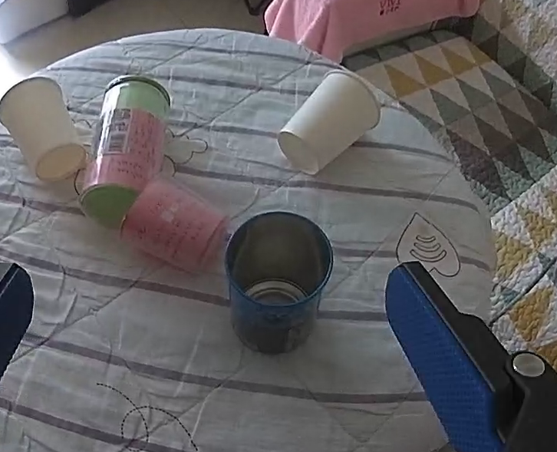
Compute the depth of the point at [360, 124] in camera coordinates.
0.448m

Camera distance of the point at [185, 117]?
0.481m

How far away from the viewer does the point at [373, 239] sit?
0.424m

